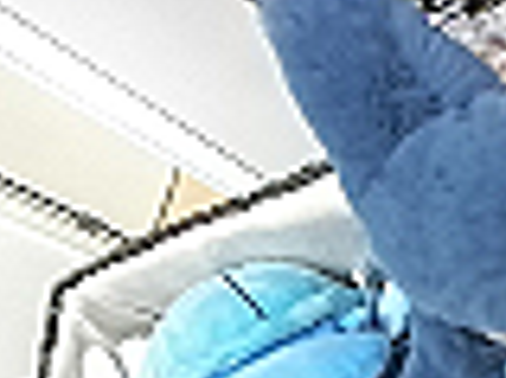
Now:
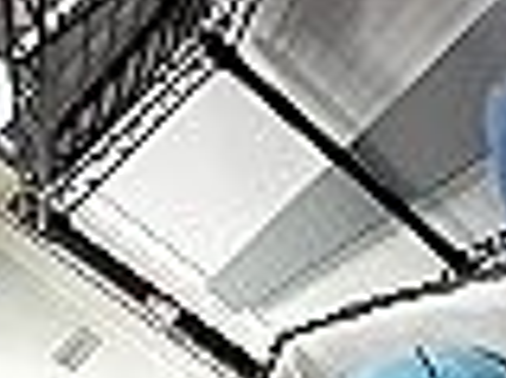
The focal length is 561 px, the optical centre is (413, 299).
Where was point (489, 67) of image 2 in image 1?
out of view
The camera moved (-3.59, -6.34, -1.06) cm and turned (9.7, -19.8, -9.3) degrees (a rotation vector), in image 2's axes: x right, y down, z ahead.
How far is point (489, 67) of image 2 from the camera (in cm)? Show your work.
Same point in image 1: out of view, so can't triangulate
Estimated depth ≈ 48.4 cm
